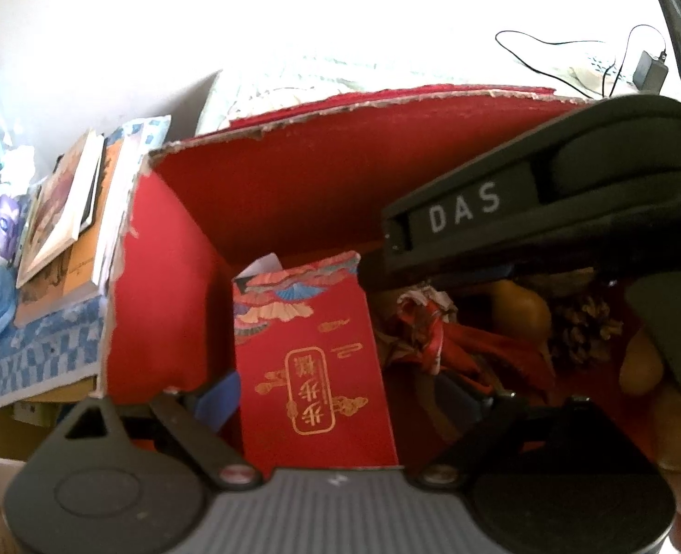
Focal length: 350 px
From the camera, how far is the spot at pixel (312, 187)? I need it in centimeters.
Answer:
20 centimeters
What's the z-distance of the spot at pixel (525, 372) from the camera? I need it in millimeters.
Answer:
169 millimeters
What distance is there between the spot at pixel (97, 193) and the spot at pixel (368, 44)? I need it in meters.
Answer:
0.43 meters
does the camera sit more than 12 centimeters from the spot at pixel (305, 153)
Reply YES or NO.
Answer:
YES
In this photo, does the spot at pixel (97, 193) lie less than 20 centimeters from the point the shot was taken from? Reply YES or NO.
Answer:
NO
